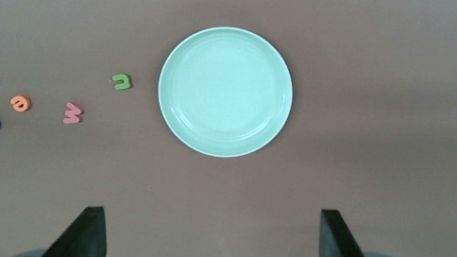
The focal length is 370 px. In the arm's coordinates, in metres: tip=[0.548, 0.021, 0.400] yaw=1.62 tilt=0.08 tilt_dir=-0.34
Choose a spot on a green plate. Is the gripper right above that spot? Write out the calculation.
Green plate: pixel (224, 85)
Going straight down, the gripper lands at: (238, 74)
Error right in the image ~ -0.022 m
Error up in the image ~ -0.018 m
Image right, in the arm's axes = (cos(yaw), sin(yaw)) = (cos(1.62), sin(1.62)) = (-0.049, 0.999)
Image up, in the arm's axes = (-sin(yaw), cos(yaw)) = (-0.999, -0.049)
Move = error right * image right + error up * image up = -0.022 * (-0.049, 0.999) + (-0.018) * (-0.999, -0.049) = (0.019, -0.021) m
Goal = tip + move = (0.548, 0.021) + (0.019, -0.021) = (0.567, 0.000) m
Length of the move = sqrt(0.019**2 + (-0.021)**2) = 0.028 m
Lined up (within 0.02 m)? 0.028 >= 0.02, so no
